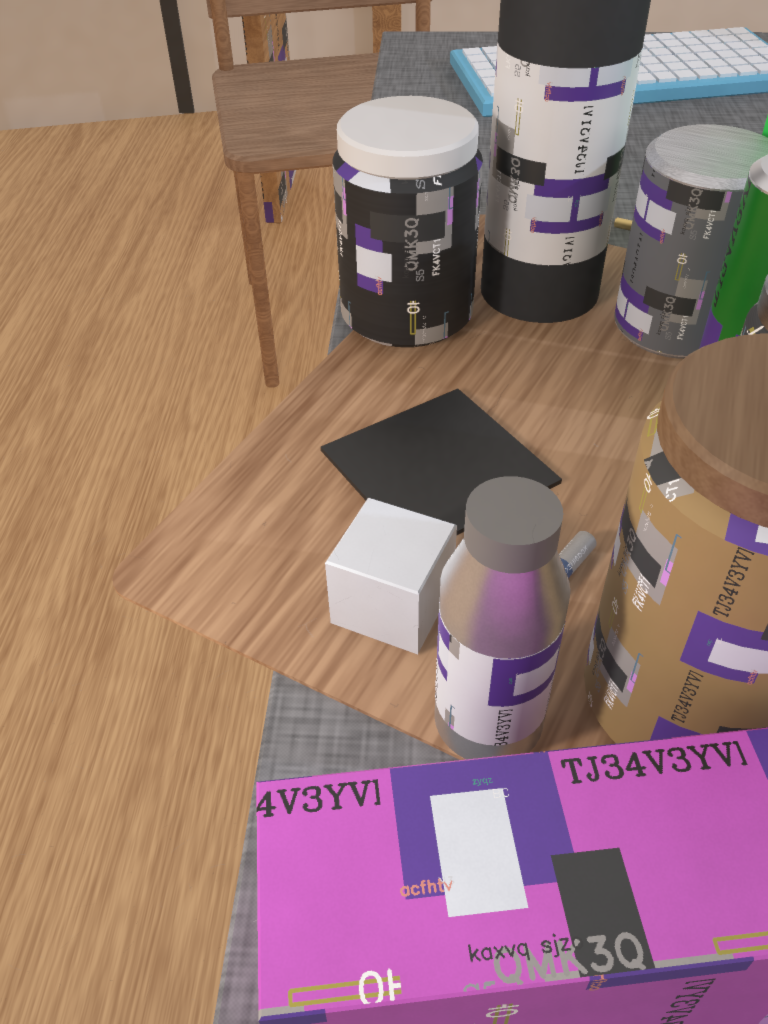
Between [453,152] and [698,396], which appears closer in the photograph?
[698,396]

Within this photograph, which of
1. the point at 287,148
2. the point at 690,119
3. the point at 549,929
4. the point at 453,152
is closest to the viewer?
the point at 549,929

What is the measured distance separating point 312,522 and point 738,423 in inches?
9.11

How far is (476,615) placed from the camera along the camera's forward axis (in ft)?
0.953

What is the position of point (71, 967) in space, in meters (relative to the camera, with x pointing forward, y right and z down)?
(1.021, -0.354, 0.516)

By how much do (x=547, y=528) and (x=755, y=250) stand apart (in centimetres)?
22.6

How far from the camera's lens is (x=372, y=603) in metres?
0.374

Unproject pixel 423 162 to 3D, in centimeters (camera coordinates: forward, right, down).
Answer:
(46.0, 2.0, -17.8)

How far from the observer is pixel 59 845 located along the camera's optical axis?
1122 mm

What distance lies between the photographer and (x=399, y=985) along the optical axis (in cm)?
23.1

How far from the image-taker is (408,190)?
1.533 feet

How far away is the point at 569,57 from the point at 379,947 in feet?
1.351

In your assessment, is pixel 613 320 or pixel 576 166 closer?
pixel 576 166

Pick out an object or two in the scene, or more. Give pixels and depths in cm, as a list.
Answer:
- can [682, 234]: 47.6 cm
- block [389, 574]: 36.3 cm

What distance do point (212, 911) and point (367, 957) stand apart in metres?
0.921

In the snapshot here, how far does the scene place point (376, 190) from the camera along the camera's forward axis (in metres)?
0.470

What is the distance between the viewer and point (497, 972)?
233mm

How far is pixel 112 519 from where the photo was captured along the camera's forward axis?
1518 mm
